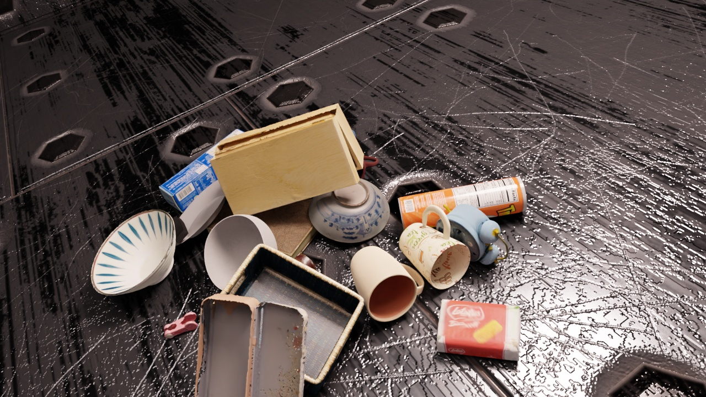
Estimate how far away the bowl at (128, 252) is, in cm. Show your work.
Opposite edges: (133, 215), (133, 292)
Actual size across the line of sight ~ 14.0 cm
Apparent size = 292 - 215 = 77 px
Focal length ~ 510 px
Depth = focal length * actual size / apparent size = 510 * 14.0 / 77 = 92.7 cm
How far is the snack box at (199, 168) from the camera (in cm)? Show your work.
Opposite edges: (161, 193), (243, 132)
Actual size across the line of sight ~ 22.6 cm
Apparent size = sqrt((243 - 161)**2 + (193 - 132)**2) = 102 px
Depth = focal length * actual size / apparent size = 510 * 22.6 / 102 = 113.0 cm
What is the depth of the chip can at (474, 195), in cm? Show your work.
Opposite edges: (400, 215), (525, 192)
Actual size across the line of sight ~ 22.2 cm
Apparent size = sqrt((525 - 400)**2 + (215 - 192)**2) = 127 px
Depth = focal length * actual size / apparent size = 510 * 22.2 / 127 = 89.1 cm
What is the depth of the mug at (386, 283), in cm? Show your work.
Opposite edges: (350, 261), (413, 303)
Actual size across the line of sight ~ 11.9 cm
Apparent size = sqrt((413 - 350)**2 + (303 - 261)**2) = 76 px
Depth = focal length * actual size / apparent size = 510 * 11.9 / 76 = 79.9 cm
